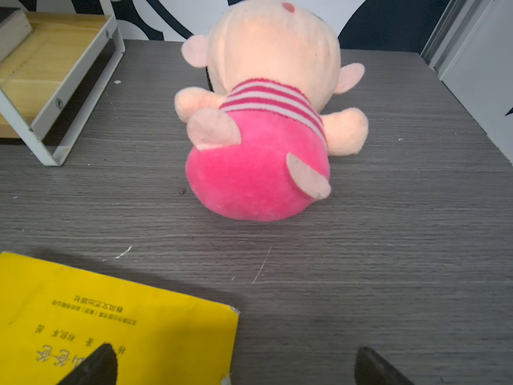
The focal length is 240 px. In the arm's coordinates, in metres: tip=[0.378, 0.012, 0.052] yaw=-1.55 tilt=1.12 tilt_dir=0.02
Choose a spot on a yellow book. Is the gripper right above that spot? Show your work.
Yellow book: at (37, 311)
Going straight down, the gripper lands at: (235, 375)
Gap right in the image ≈ -0.103 m
Gap up in the image ≈ 0.025 m
Image right, in the arm's axes = (cos(yaw), sin(yaw)) = (cos(-1.55), sin(-1.55)) = (0.021, -1.000)
Image up, in the arm's axes = (-sin(yaw), cos(yaw)) = (1.000, 0.021)
Move = gap right × image right + gap up × image up = -0.103 × (0.021, -1.000) + 0.025 × (1.000, 0.021) = (0.023, 0.104) m
Target = tip + move = (0.378, 0.012) + (0.023, 0.104) = (0.401, 0.116) m
Distance to move = √(0.023² + 0.104²) = 0.107 m
Lined up (within 0.02 m)? 0.107 ≥ 0.02, so no
